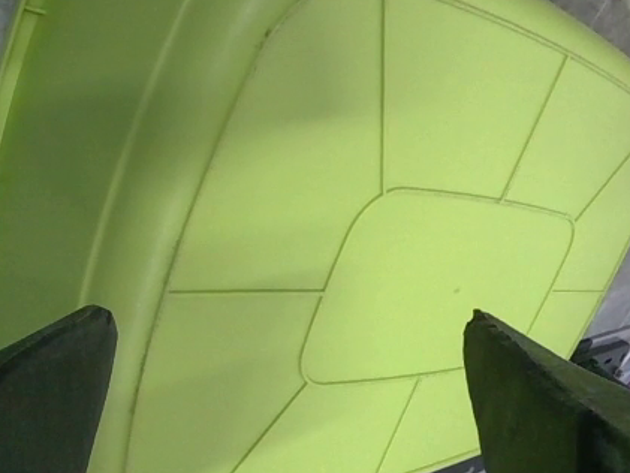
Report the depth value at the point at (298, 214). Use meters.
Roughly 0.206 meters
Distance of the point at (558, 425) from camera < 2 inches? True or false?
False
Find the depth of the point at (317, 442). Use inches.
Roughly 10.6 inches
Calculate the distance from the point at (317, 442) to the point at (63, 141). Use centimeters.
Roughly 15.8 centimeters
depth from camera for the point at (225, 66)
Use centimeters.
Roughly 16.6 centimeters
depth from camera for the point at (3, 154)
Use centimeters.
Roughly 21.4 centimeters
